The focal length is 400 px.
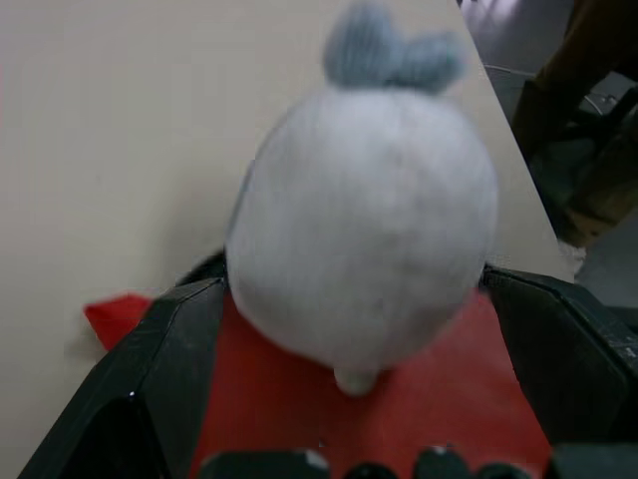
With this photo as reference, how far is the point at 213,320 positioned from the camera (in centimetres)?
9.0

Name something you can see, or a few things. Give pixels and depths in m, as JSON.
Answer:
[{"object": "white fuzzy ball", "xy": [363, 230], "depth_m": 0.085}]

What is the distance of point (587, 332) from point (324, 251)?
0.168 ft

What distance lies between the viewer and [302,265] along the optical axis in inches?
3.51

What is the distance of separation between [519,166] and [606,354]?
7.21 inches

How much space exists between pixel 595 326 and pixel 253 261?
7.2cm

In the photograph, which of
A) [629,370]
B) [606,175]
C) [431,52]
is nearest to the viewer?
[629,370]

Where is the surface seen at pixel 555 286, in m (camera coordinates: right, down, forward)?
(0.048, 0.009, 0.079)

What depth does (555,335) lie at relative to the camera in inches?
2.96

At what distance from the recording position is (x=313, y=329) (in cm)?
9.6

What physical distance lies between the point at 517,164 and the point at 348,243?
0.180 meters

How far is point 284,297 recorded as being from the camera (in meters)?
0.094

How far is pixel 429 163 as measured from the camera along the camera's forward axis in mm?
86

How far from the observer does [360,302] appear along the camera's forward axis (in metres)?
0.090

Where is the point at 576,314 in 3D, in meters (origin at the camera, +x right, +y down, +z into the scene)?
(0.047, 0.014, 0.071)

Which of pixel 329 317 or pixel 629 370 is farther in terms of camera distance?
pixel 329 317

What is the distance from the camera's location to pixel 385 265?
0.085m

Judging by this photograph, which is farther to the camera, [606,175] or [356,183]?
[606,175]
